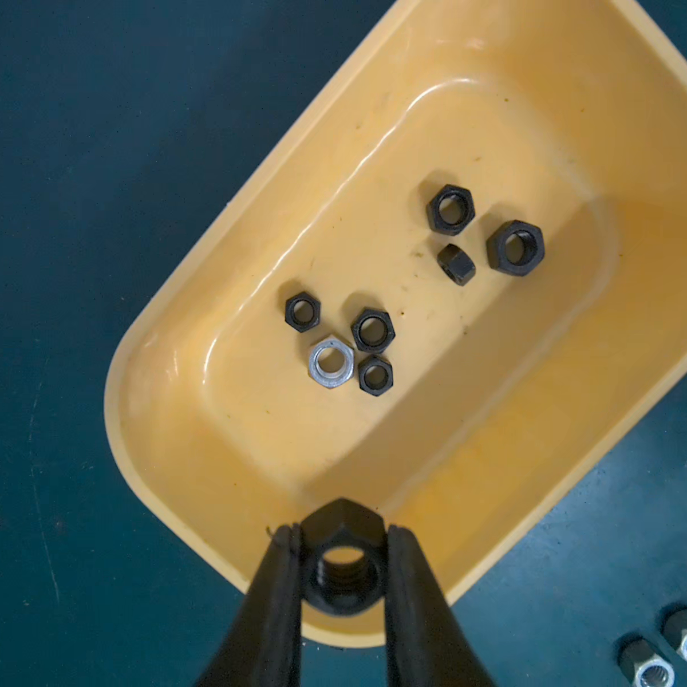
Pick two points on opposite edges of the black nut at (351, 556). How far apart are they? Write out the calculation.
Physical size: about 1.8 cm
Opposite edges: (304, 558), (386, 555)
Apparent size = sqrt((386 - 304)^2 + (558 - 555)^2) = 82 px
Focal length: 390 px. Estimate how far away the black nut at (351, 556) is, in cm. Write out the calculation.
Depth = focal length * physical size / apparent size = 390 * 1.8 / 82 = 8.6 cm
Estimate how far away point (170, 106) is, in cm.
19.1
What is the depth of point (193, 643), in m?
0.232
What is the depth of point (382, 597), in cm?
8.8
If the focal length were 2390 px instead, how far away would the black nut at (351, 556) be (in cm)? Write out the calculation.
Depth = focal length * physical size / apparent size = 2390 * 1.8 / 82 = 52.5 cm
